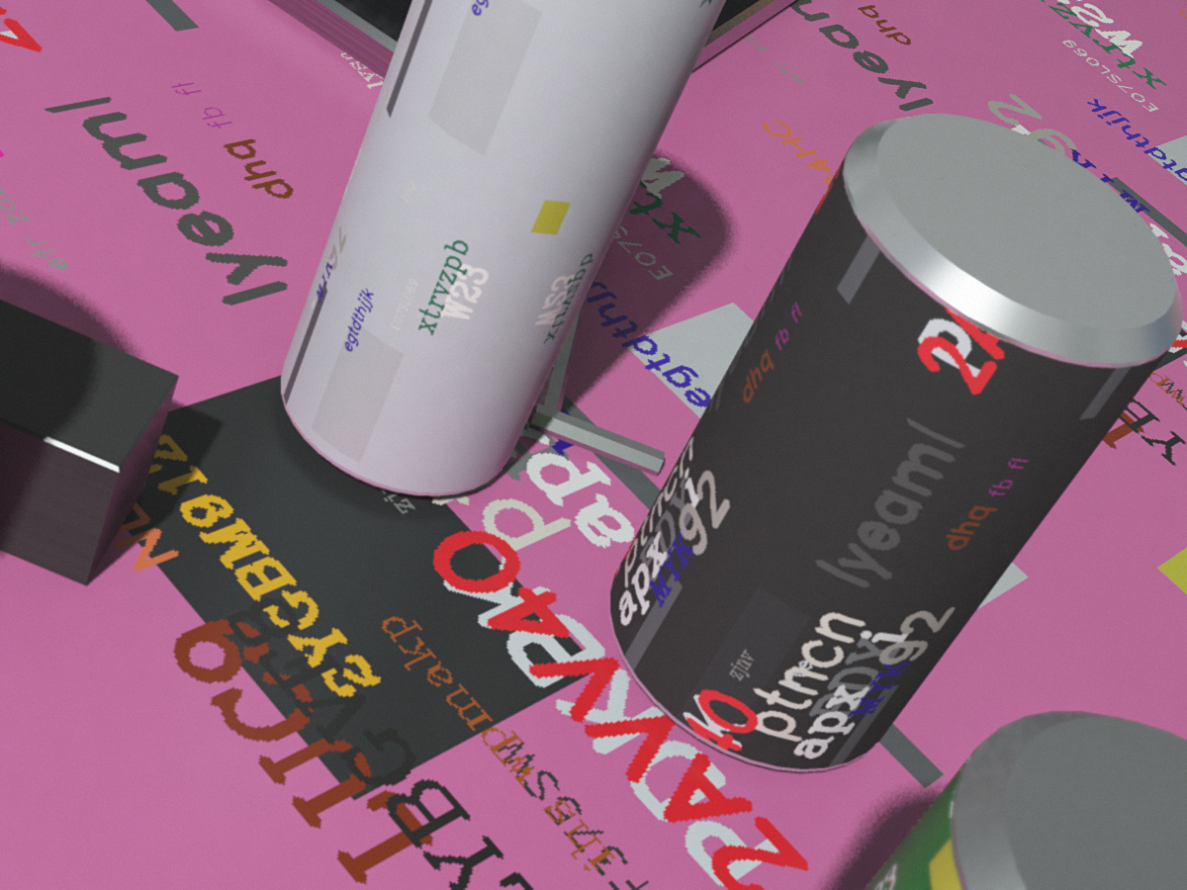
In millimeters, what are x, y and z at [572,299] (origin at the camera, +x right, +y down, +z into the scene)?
(-4, -29, 387)

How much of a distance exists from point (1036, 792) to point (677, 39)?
0.170 m

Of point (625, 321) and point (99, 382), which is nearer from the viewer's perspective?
point (99, 382)

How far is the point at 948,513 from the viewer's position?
34.4 cm

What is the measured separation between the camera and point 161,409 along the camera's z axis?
0.365m

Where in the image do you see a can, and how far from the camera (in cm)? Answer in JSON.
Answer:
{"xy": [888, 437], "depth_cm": 33.6}

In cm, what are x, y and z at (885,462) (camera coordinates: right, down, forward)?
(5.1, 0.3, 33.9)

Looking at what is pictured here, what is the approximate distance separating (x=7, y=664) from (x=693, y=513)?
0.423 ft

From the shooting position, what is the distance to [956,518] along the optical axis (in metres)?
0.345

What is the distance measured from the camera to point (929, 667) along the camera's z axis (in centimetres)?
38.4

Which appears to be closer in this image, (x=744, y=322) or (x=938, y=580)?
(x=938, y=580)

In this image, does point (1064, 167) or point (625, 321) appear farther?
point (625, 321)

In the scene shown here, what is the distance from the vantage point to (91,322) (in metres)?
0.418

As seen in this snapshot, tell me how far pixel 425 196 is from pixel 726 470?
7.6 centimetres

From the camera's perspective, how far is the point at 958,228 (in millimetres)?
329

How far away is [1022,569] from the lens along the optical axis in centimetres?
47.5

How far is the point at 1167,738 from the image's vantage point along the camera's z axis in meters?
0.234

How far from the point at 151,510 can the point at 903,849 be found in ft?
0.659
